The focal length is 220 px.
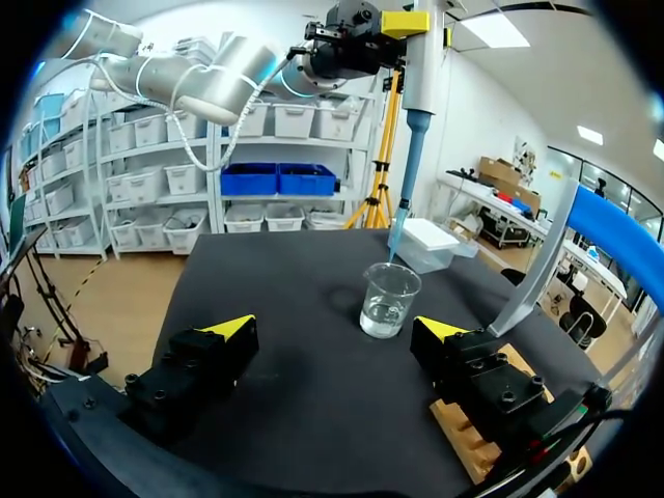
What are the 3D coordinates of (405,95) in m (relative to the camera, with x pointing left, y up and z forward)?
(-0.057, 0.122, 0.146)

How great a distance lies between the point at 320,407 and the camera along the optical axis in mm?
173

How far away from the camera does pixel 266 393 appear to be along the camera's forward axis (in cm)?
17.6

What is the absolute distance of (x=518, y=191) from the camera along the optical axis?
2.172 metres

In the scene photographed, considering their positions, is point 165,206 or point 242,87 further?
point 165,206

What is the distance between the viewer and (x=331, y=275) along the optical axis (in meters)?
0.380

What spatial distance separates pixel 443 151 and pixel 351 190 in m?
1.515

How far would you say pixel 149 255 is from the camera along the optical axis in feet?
4.708

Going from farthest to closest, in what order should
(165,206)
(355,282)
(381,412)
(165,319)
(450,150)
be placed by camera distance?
(450,150) > (165,206) > (355,282) > (165,319) > (381,412)

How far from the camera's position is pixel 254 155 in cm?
186.0

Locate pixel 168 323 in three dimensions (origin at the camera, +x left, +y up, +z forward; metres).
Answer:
(0.230, -0.110, 0.219)

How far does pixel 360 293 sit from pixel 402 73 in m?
1.728

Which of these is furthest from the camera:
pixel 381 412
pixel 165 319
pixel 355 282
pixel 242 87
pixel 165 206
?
pixel 165 206

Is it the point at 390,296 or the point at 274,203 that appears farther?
the point at 274,203

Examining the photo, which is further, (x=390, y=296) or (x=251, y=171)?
(x=251, y=171)

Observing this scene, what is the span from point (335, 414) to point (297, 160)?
2112 mm

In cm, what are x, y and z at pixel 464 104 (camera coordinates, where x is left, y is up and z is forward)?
(-173.0, 187.1, 214.8)

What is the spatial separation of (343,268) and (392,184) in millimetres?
2205

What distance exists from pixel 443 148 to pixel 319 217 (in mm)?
1879

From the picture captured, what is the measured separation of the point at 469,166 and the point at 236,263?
3.327 m

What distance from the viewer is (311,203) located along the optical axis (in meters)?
2.130

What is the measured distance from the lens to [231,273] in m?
0.344

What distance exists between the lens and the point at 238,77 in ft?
0.768
